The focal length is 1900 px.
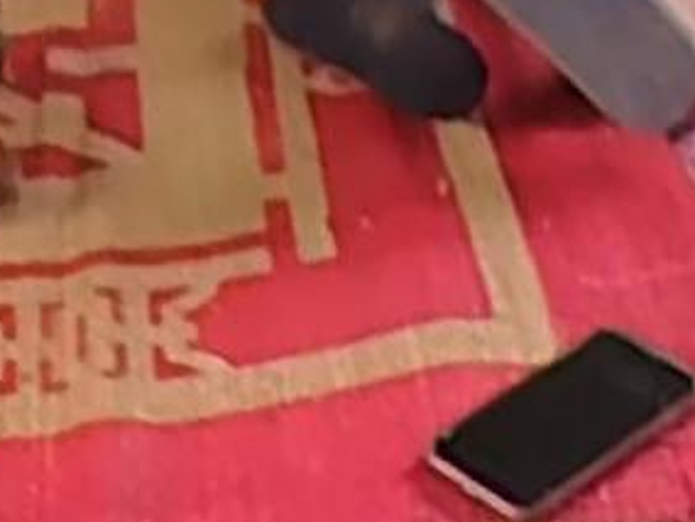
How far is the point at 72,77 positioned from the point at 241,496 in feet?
1.33

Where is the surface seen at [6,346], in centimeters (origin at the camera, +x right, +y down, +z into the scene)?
(-18.9, 4.7, 105.1)

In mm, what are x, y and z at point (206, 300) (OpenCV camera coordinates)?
(-81, 22, 1089)

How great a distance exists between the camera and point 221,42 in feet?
4.27

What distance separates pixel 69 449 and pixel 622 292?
13.24 inches

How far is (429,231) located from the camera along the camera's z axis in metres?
1.12

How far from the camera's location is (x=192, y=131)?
4.000ft

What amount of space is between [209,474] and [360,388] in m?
0.11

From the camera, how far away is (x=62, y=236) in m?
1.15

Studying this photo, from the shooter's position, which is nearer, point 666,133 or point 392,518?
point 392,518

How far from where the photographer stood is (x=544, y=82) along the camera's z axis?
1.18 meters

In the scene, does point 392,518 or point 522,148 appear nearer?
point 392,518

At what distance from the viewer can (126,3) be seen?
1.32 metres

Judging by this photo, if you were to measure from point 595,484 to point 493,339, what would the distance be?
113mm

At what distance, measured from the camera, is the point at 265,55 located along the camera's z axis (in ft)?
4.33

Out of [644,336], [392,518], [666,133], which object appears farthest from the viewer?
[666,133]

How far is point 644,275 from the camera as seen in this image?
110.6 cm

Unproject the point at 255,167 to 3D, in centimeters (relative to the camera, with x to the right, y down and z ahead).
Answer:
(-5.8, -5.8, 118.9)

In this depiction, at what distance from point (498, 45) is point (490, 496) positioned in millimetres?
343

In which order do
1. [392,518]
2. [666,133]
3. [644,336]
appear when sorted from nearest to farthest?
[392,518] → [644,336] → [666,133]

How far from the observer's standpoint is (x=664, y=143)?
1204mm

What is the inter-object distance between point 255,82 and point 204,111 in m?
0.07
